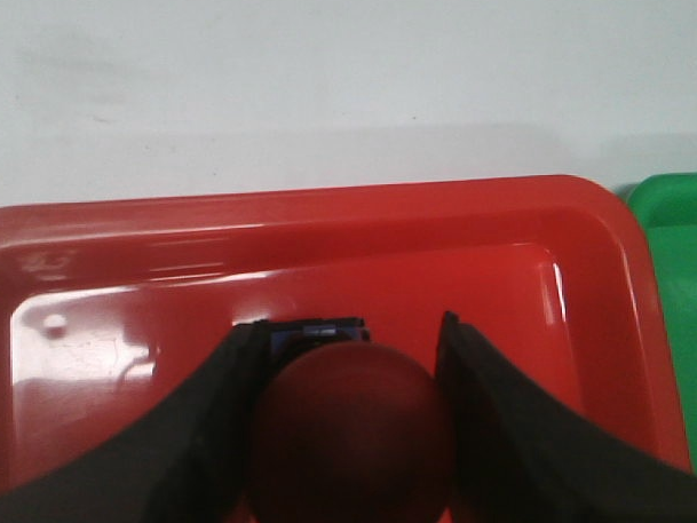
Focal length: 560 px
- What distance is point [342, 107] from the camera at? Tell me briefly.
- The distance between the lens and point [342, 107] is 23.9 cm.
- Please identify which of point [232, 445] and point [472, 227] is nearest the camera. Tell me briefly.
- Checking point [232, 445] against point [472, 227], the one with less depth is point [232, 445].
- Quick one: depth of point [476, 58]? Tell me briefly.
- The z-distance from the camera to point [476, 58] is 25.9 cm.
